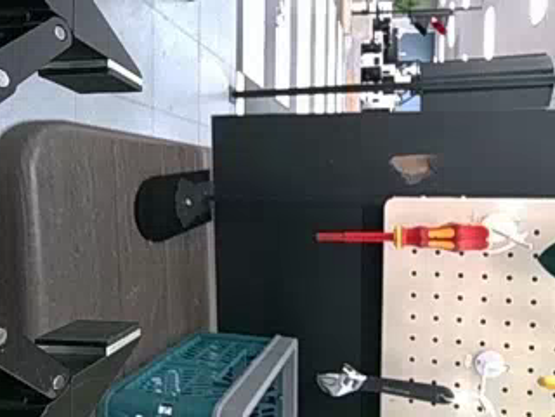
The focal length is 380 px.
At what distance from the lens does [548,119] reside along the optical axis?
17.76 inches

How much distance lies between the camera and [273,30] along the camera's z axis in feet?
7.928

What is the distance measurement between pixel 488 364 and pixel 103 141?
1.696 feet

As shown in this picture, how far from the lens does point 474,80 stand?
150.1cm

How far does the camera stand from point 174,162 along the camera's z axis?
1.651ft

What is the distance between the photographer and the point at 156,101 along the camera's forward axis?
1.452 meters

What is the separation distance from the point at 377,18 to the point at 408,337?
13.474 ft

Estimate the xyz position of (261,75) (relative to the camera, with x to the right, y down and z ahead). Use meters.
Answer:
(-0.092, -0.784, 2.226)

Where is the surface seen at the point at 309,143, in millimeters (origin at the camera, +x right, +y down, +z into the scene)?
(48, -95, 544)

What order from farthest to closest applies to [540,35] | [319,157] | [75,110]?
[540,35]
[75,110]
[319,157]

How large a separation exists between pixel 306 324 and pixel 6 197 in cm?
40.0

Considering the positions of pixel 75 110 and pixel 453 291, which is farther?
pixel 75 110

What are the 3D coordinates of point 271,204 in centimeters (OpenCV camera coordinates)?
(-0.8, -0.7, 56.6)

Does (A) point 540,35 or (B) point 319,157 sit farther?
(A) point 540,35

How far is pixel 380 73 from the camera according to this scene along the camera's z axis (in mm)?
3838

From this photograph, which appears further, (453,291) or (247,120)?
(247,120)

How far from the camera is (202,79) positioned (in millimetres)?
1744

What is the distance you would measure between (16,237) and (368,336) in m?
0.433

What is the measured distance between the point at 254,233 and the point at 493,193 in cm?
34.2

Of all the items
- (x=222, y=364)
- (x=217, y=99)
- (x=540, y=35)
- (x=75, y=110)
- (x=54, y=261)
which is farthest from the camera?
(x=540, y=35)

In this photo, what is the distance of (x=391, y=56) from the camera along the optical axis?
392.6cm

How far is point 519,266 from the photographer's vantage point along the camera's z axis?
43.9 centimetres

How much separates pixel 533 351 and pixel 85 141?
21.97 inches
